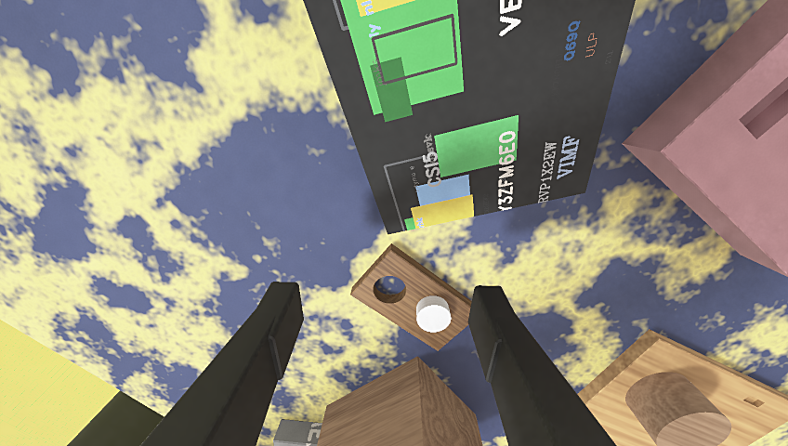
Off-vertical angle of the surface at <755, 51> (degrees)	0 degrees
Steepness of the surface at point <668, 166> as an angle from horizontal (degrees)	89 degrees
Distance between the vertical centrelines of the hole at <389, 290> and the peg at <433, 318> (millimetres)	28 mm
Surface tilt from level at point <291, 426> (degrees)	90 degrees
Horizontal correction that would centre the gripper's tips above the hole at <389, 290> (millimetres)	29 mm
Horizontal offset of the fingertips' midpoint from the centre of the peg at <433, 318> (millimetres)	48 mm
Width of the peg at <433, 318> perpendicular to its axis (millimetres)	19 mm
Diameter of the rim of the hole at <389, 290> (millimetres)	19 mm
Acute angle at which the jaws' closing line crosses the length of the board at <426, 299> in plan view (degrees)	37 degrees
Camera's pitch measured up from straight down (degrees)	23 degrees
